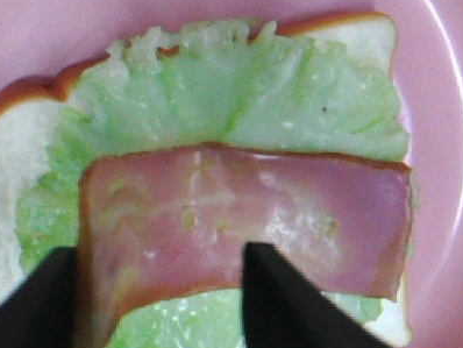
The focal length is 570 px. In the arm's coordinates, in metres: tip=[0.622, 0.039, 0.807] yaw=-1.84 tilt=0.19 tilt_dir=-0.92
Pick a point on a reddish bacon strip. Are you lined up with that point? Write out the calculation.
Reddish bacon strip: at (172, 215)
Going straight down, the gripper lands at: (152, 266)
Gap right in the picture: about 0.006 m
Gap up in the picture: about 0.010 m
Picture right, in the arm's axes = (cos(yaw), sin(yaw)) = (cos(-1.84), sin(-1.84)) = (-0.266, -0.964)
Picture up, in the arm's axes = (-sin(yaw), cos(yaw)) = (0.964, -0.266)
Move = gap right * picture right + gap up * picture up = 0.006 * (-0.266, -0.964) + 0.010 * (0.964, -0.266) = (0.008, -0.008) m
Target = tip + move = (0.622, 0.039) + (0.008, -0.008) = (0.630, 0.031) m
Length of the move = sqrt(0.008^2 + (-0.008)^2) = 0.011 m
Lined up (within 0.02 m)? 0.011 < 0.02, so yes
